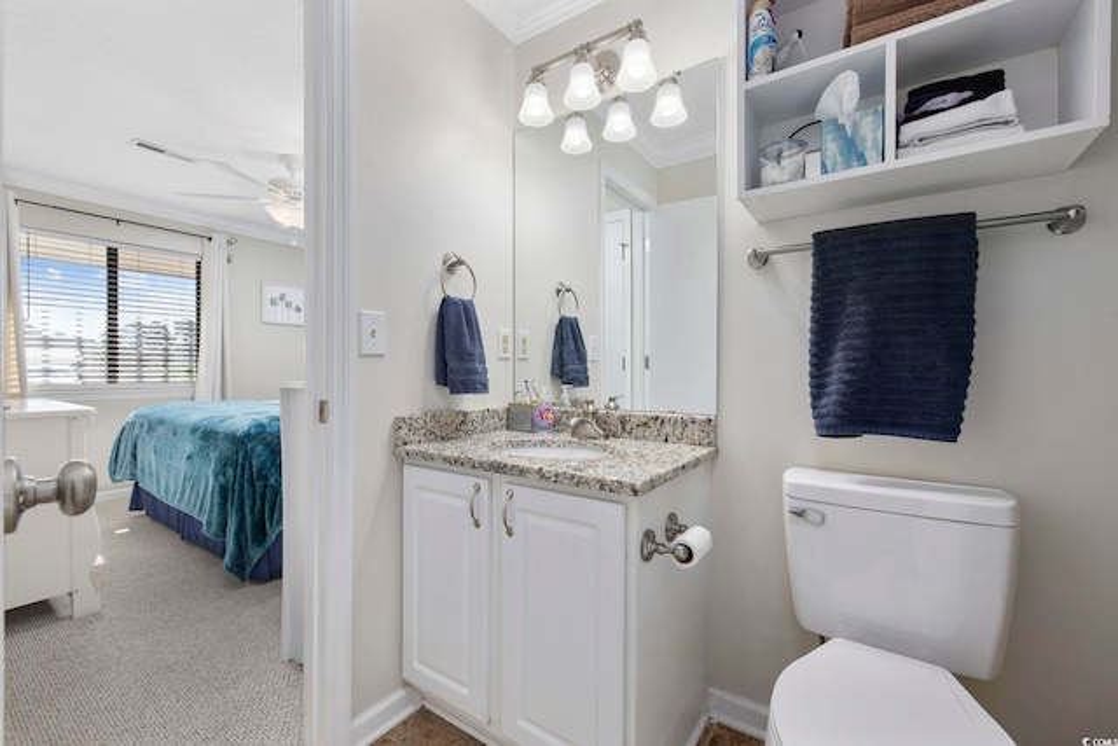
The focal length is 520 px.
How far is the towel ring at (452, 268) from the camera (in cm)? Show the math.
Endpoints: (445, 253), (473, 299)
Real size ≈ 18.4 cm
Apparent size = √((473 - 445)² + (299 - 253)²) = 54 px
Distance = focal length · real size / apparent size = 520 · 18.4 / 54 = 177.2 cm
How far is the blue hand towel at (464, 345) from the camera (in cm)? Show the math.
Endpoints: (461, 297), (461, 394)
Real size ≈ 32.2 cm
Apparent size = 394 - 297 = 97 px
Distance = focal length · real size / apparent size = 520 · 32.2 / 97 = 172.6 cm
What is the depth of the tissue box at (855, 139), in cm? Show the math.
Endpoints: (881, 105), (821, 173)
Real size ≈ 20.7 cm
Apparent size = √((881 - 821)² + (173 - 105)²) = 91 px
Distance = focal length · real size / apparent size = 520 · 20.7 / 91 = 118.3 cm
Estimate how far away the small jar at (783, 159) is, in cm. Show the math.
Endpoints: (783, 138), (783, 183)
Real size ≈ 11.3 cm
Apparent size = 183 - 138 = 45 px
Distance = focal length · real size / apparent size = 520 · 11.3 / 45 = 130.6 cm
